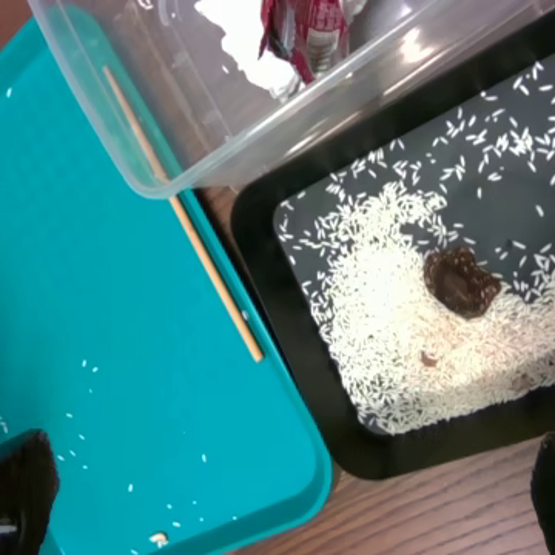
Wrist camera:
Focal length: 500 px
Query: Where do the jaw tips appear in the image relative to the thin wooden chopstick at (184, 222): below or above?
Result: In the image, the jaw tips are below the thin wooden chopstick at (184, 222).
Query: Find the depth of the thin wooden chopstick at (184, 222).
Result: The thin wooden chopstick at (184, 222) sits about 13.6 inches away.
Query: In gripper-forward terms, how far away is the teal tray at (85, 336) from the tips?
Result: About 10.6 inches, forward only.
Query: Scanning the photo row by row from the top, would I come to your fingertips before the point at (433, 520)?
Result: Yes.
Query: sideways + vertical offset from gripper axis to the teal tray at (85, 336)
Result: Aligning the claw with the teal tray at (85, 336) in the gripper's frame takes 6.6 inches to the left and 5.5 inches down.
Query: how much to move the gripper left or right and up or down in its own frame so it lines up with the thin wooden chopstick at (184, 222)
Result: Aligning the claw with the thin wooden chopstick at (184, 222) in the gripper frame takes 3.0 inches to the left and 1.6 inches down.
